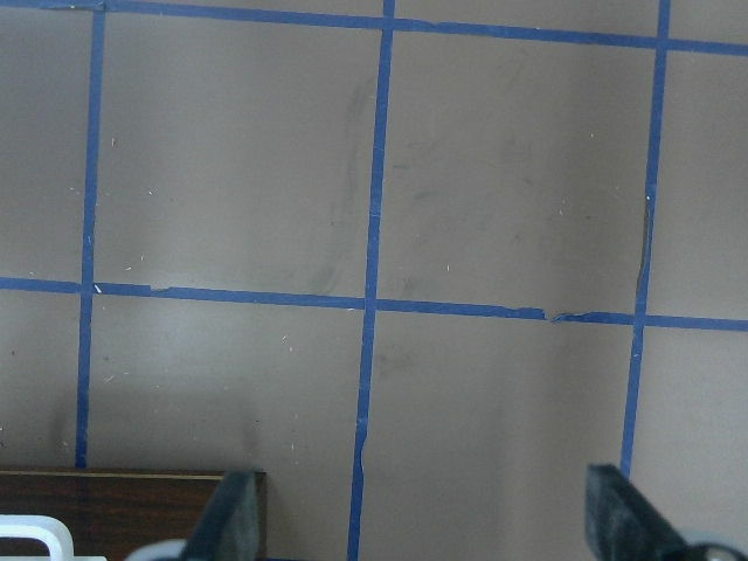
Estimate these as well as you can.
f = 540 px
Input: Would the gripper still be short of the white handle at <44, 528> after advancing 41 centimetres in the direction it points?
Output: No.
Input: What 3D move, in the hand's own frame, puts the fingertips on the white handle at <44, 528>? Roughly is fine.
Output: Go 23 centimetres left, 12 centimetres down and 17 centimetres forward.
